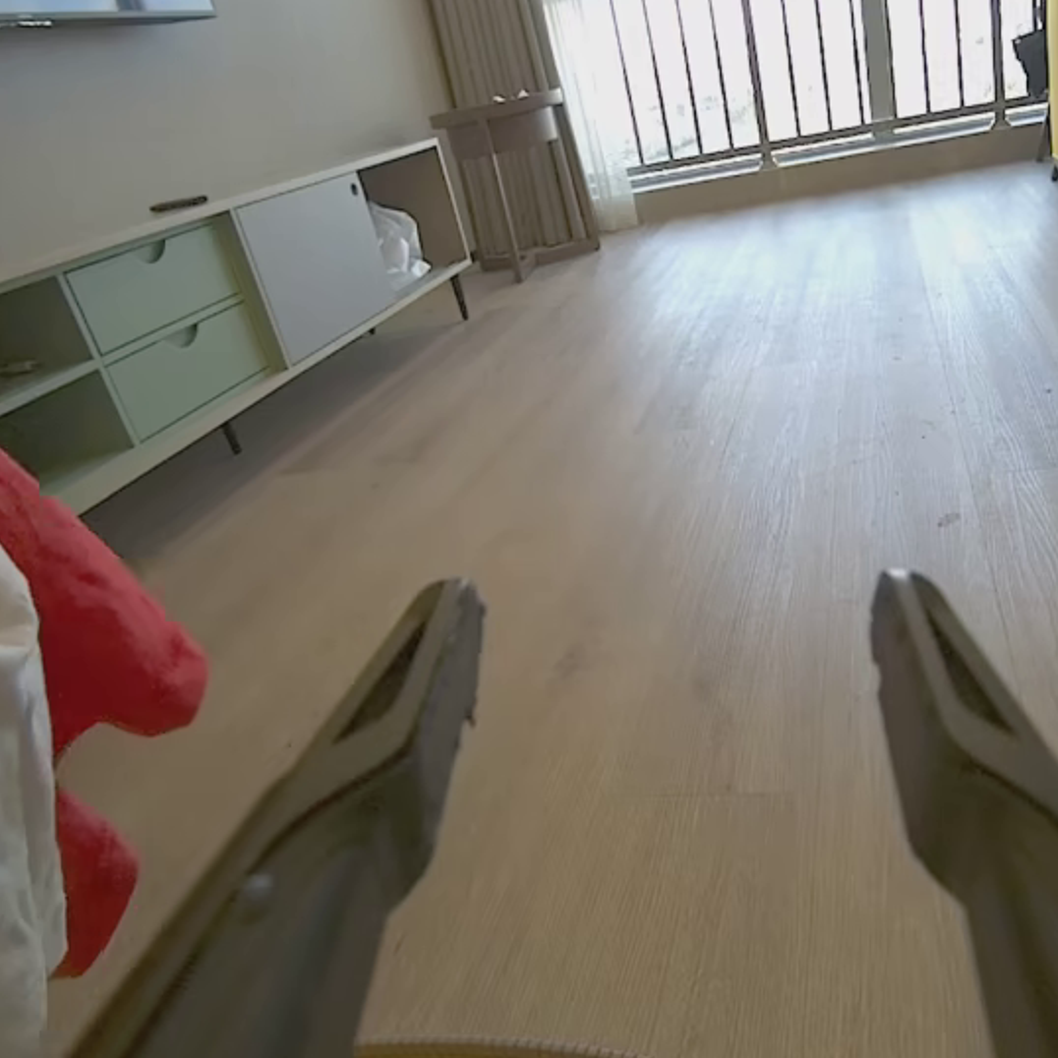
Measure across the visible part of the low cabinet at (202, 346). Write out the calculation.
Real span ≈ 37.0 cm
Opposite edges: (153, 223), (232, 420)
Span in the image = sqrt((232 - 153)^2 + (420 - 223)^2) = 212 px
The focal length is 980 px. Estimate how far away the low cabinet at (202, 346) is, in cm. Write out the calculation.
Depth = focal length * real span / span in the image = 980 * 37.0 / 212 = 171.0 cm
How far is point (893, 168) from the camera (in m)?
3.563
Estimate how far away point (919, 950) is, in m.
0.679
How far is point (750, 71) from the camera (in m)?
3.636
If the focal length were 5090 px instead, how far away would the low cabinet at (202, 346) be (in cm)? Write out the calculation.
Depth = focal length * real span / span in the image = 5090 * 37.0 / 212 = 888.3 cm
